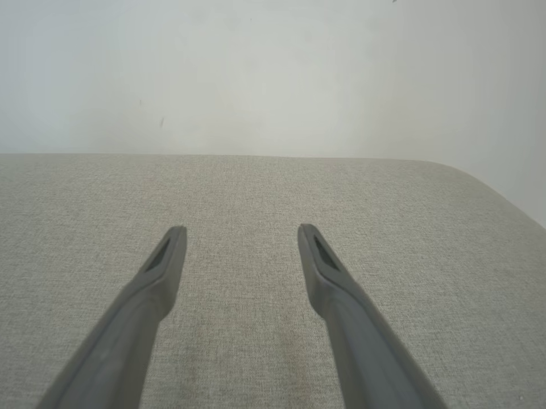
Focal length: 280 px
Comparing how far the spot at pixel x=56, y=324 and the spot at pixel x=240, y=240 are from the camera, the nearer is the spot at pixel x=56, y=324.
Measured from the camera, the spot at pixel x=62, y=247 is 201 mm away.
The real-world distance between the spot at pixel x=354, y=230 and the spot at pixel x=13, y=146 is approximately 643 mm.
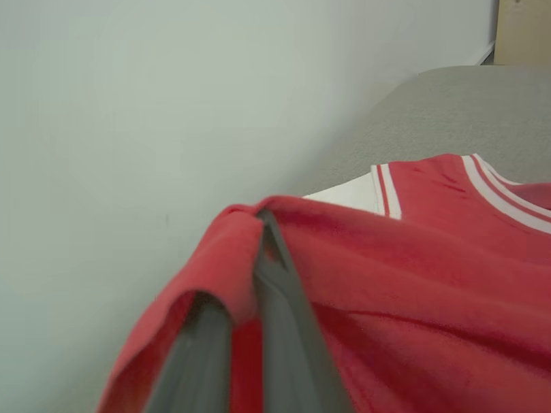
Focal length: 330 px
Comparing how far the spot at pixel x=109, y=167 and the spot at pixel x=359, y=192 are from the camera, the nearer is the spot at pixel x=359, y=192.
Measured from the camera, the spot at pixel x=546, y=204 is 261 mm away.
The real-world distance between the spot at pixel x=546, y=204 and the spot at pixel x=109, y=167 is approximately 408 mm.
